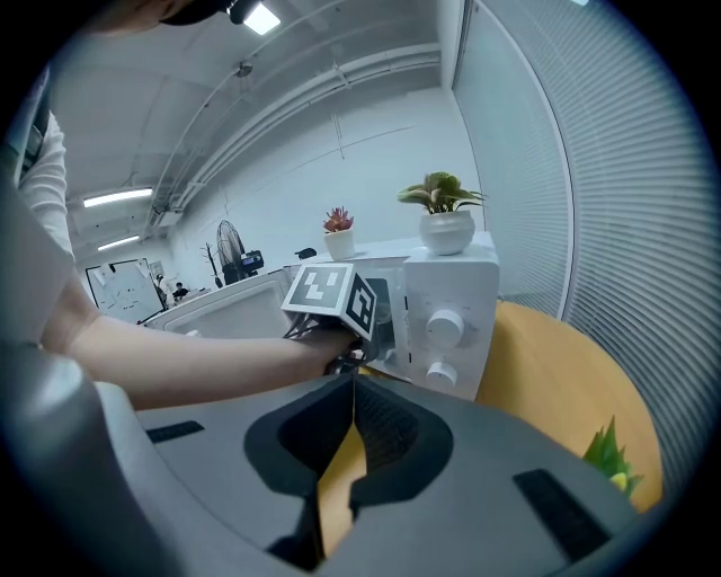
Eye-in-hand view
[request] Tell me the distance from the viewpoint to point 416,154.
[reply] About 4.9 feet.
[request] Next, the distance between point 455,389 and point 416,154.
[reply] About 6.9 feet.
[request] Distance from point 241,292 to point 296,184?
[reply] About 7.6 feet.
[request] Compared with point 241,292, is point 296,184 closer to the camera? True or false?
[reply] False.
